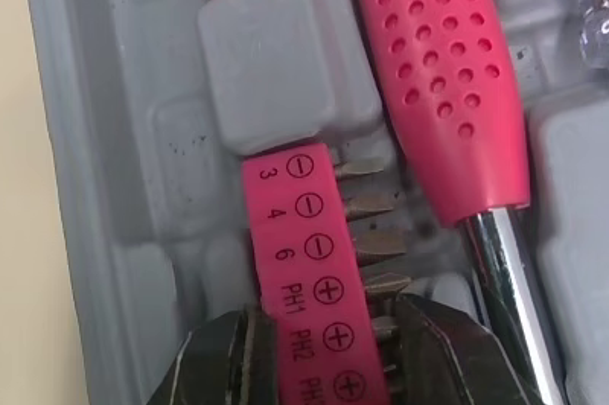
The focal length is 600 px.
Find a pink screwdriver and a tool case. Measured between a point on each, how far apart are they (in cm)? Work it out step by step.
Pink screwdriver: at (443, 66), depth ≈ 9.8 cm
Tool case: at (145, 58), depth ≈ 12.2 cm
Gap in the image plane ≈ 5.5 cm
Depth gap = 12.2 - 9.8 = 2.4 cm
Straight-line distance = sqrt(gap in the image plane^2 + depth gap^2) = sqrt(5.5^2 + 2.4^2) = 6.0 cm
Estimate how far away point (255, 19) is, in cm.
10.4
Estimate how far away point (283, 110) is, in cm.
10.0
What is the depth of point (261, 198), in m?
0.10
